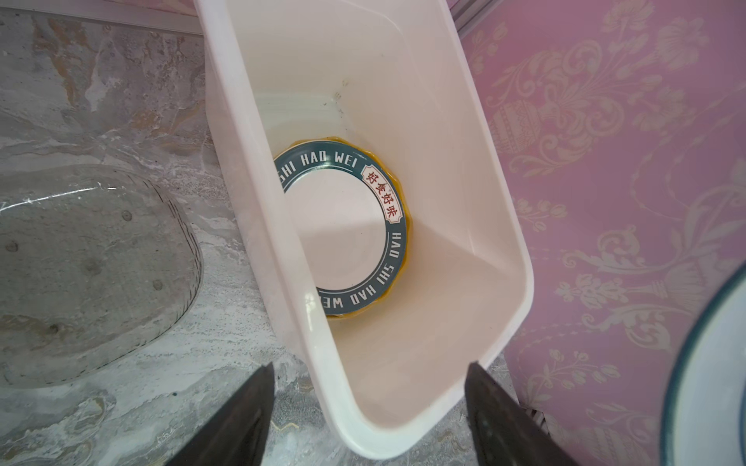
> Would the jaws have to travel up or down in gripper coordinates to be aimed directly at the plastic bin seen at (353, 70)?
up
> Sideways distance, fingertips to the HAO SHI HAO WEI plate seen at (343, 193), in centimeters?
left by 3.2
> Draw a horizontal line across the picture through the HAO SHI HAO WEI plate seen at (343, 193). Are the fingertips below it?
Yes
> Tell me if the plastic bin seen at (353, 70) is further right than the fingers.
No
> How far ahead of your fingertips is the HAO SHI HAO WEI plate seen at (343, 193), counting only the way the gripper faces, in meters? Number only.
0.238
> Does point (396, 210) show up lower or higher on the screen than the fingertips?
Higher
